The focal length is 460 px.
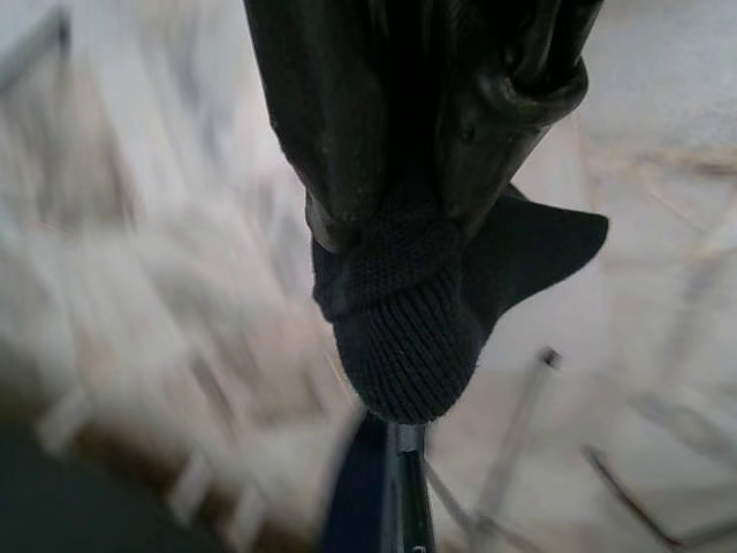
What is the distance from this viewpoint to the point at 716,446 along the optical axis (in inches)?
37.05

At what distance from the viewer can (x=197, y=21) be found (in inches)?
29.28

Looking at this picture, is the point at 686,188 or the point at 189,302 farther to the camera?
the point at 189,302

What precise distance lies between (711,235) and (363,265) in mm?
891

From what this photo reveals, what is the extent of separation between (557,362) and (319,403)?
0.57 meters

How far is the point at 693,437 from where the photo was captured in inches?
36.90

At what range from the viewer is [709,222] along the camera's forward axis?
744 mm

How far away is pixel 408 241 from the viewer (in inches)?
2.80

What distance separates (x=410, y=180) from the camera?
0.237 feet

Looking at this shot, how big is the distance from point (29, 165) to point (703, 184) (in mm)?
1248

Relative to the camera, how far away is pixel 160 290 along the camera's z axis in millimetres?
1054

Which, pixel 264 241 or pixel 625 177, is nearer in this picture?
pixel 625 177

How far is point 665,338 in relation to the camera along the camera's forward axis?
2.787ft

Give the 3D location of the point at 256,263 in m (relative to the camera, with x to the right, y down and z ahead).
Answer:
(-0.235, -0.044, 0.951)

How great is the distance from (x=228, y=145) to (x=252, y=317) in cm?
38.5

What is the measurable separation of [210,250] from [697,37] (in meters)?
0.88

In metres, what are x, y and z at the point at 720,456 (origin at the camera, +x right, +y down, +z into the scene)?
(0.731, 0.359, 0.955)

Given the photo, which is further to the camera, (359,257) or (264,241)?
(264,241)

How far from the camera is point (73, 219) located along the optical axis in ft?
3.25

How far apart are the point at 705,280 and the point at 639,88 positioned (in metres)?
0.37

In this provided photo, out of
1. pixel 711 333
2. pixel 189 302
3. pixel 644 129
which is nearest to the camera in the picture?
pixel 644 129

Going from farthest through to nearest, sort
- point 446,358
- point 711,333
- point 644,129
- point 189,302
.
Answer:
1. point 189,302
2. point 711,333
3. point 644,129
4. point 446,358

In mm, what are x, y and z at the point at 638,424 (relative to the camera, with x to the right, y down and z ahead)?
(556, 290, 947)
